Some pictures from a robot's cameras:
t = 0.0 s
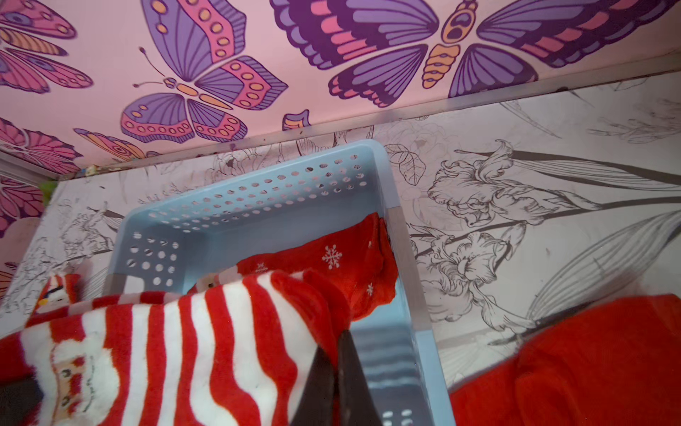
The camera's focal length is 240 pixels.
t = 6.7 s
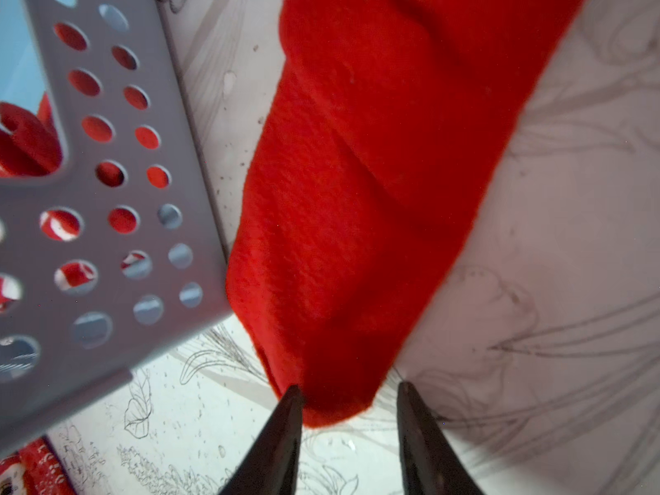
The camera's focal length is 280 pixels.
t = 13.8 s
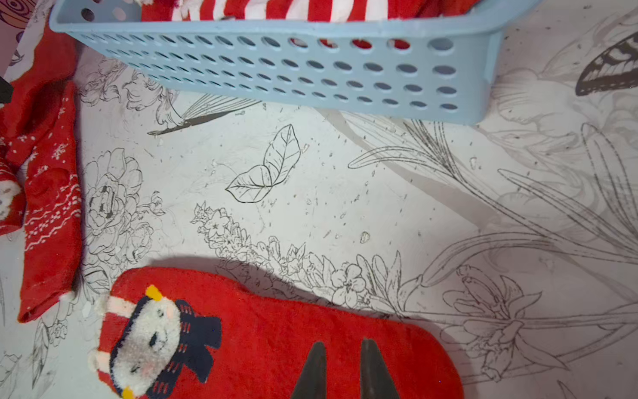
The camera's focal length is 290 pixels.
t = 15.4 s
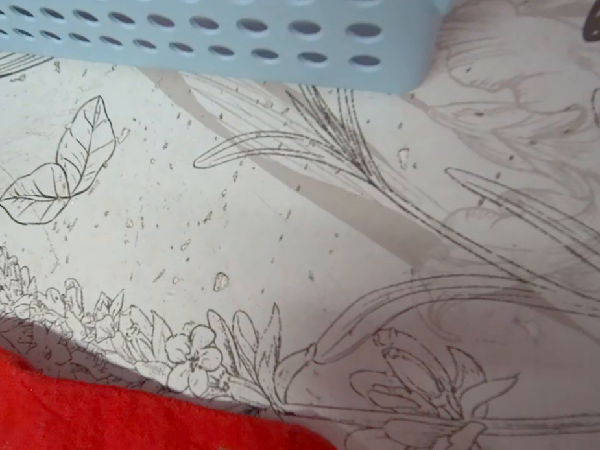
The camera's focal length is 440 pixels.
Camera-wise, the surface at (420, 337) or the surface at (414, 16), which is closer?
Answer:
The surface at (414, 16)
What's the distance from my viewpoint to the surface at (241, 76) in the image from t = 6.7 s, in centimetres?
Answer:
Approximately 11.4 cm
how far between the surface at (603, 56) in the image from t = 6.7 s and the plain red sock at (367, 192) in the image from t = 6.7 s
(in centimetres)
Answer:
Approximately 6.2 cm
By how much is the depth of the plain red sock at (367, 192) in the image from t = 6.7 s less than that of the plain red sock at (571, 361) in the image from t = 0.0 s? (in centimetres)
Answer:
9.9 cm
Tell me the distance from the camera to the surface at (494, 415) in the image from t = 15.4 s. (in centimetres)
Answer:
Approximately 13.3 cm
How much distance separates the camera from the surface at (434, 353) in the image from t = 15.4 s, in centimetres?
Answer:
Approximately 13.8 cm
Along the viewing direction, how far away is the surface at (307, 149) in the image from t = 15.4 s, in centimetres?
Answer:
Approximately 15.6 cm
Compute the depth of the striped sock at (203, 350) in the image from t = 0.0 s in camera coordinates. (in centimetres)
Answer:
Approximately 13.4 cm
